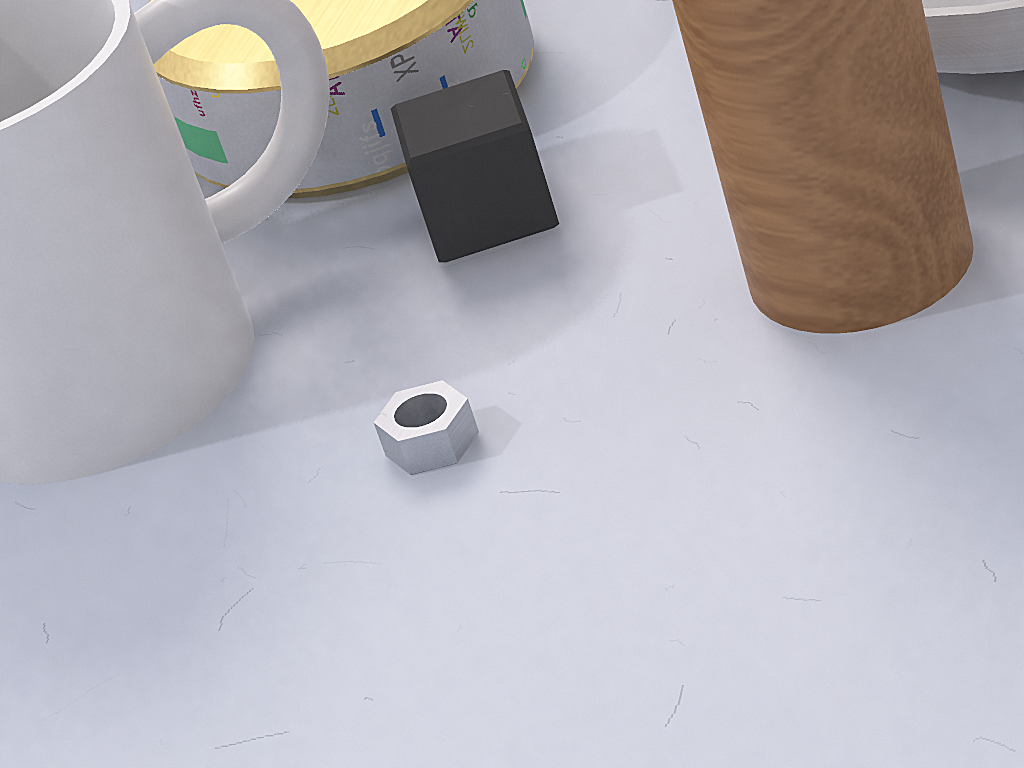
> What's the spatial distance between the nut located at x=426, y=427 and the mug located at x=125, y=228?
2.7in
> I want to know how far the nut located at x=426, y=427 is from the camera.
22.4in
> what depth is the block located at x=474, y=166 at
24.3in
